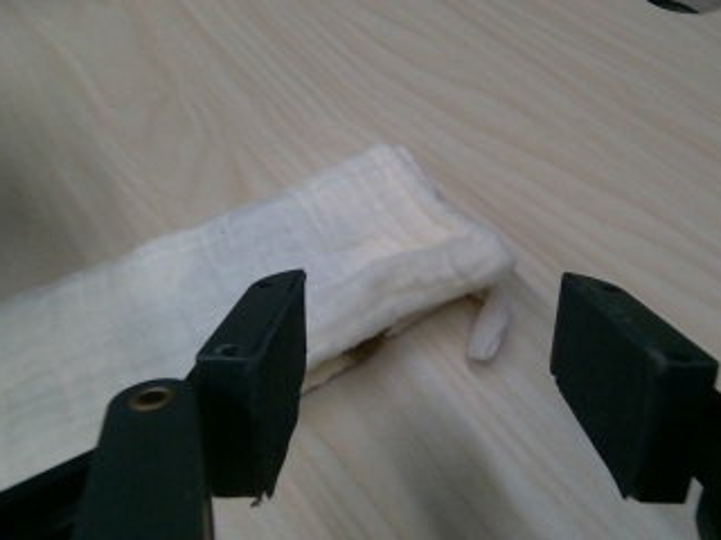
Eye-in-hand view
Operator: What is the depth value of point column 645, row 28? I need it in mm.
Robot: 240 mm
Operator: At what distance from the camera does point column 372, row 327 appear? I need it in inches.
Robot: 6.0 in
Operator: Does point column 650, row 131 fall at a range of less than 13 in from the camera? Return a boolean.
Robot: true
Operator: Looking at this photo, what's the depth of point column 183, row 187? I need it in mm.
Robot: 195 mm
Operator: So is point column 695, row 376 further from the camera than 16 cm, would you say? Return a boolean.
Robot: false
